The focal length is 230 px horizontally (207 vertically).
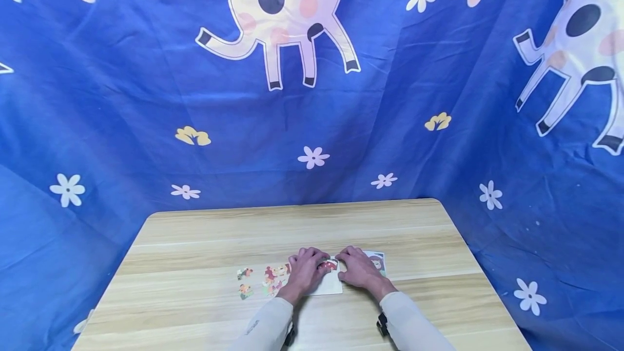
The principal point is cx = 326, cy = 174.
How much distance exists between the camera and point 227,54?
1.319ft

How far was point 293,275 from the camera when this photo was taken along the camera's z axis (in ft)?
1.871

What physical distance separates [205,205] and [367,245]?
53.6 cm

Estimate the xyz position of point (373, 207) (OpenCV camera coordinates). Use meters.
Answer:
(0.170, 0.133, 0.835)

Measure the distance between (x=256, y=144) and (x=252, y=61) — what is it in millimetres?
224

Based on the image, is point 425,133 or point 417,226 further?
point 417,226

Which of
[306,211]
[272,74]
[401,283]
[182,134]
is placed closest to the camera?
[272,74]

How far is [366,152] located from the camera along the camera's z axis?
2.145 ft

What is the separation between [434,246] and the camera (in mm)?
716

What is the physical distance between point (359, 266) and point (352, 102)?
0.429 meters

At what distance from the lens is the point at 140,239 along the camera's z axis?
66.4cm

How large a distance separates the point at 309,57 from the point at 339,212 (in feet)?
1.789

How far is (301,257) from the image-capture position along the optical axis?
0.604m

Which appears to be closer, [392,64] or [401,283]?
[392,64]

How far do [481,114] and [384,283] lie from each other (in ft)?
1.692

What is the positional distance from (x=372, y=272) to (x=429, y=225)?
0.340 meters

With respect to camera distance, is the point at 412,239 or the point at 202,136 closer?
the point at 202,136

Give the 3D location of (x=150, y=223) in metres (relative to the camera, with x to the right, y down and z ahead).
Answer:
(-0.537, 0.164, 0.703)

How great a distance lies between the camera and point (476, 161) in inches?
23.89

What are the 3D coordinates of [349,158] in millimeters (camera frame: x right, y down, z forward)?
(65, -52, 646)

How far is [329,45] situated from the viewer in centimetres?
45.2

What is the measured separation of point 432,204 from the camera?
0.863m

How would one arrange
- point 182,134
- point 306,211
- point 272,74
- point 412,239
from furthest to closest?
point 306,211 > point 412,239 > point 182,134 > point 272,74
